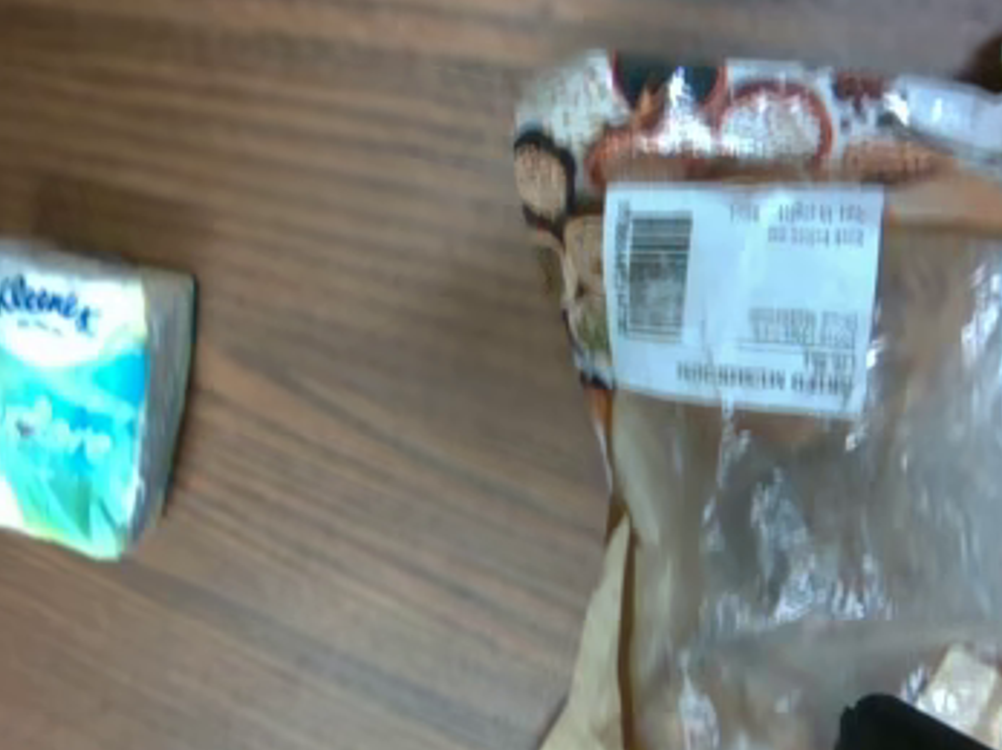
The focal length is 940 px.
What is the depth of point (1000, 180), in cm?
15.2
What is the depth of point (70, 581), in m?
0.281
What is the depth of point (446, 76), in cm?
21.4
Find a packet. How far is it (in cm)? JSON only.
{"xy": [82, 318], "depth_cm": 22.1}
